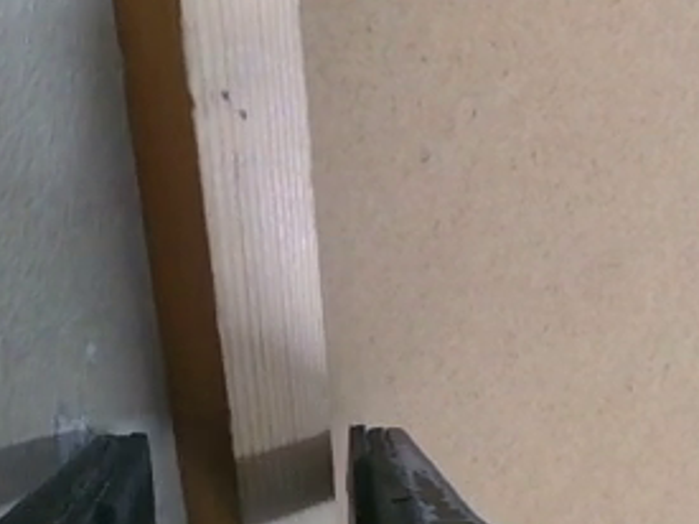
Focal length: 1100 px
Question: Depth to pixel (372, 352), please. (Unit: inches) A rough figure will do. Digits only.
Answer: 6

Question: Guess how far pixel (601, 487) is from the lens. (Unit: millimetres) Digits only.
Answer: 205

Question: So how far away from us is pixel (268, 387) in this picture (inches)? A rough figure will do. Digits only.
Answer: 6

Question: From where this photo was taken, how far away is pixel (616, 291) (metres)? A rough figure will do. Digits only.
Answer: 0.19

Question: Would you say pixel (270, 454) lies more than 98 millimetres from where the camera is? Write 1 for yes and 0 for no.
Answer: 1

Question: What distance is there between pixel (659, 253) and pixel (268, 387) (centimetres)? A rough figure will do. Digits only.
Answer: 8

